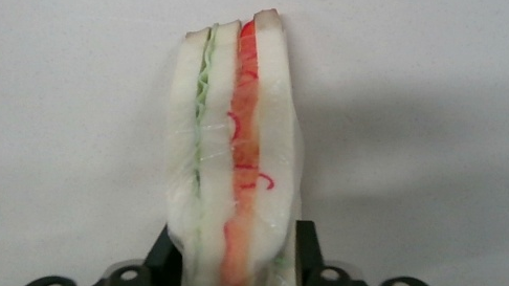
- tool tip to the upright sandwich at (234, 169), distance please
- The distance from the fingertips to the upright sandwich at (234, 169) is 4.3 centimetres.
